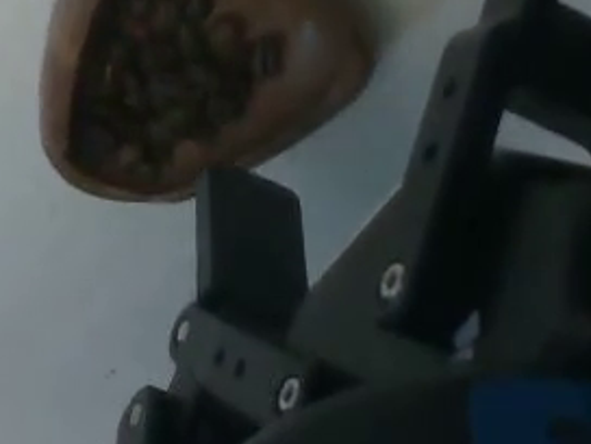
Checking: how far is the point at (x=174, y=149) from my camera right now? Reply in plain English. Answer: It's about 34.6 centimetres away.
Tell me the distance from the viewpoint to the point at (x=9, y=35). Reply in plain English. Answer: 33.5 centimetres.
Say the depth of the point at (x=127, y=329). Reply in plain English. Answer: Estimated at 41.5 centimetres.
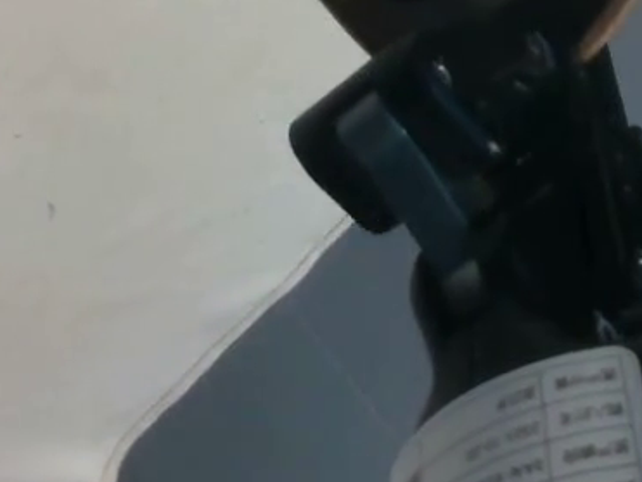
Checking: how far is the point at (x=77, y=80) from my camera right now? Reply in plain English. Answer: It's about 45.4 centimetres away.
Tell me the distance from the viewpoint to the point at (x=293, y=462). Reply in plain English. Answer: 153.4 centimetres.
Say the depth of the point at (x=196, y=80). Reply in plain English. Answer: Estimated at 50.5 centimetres.
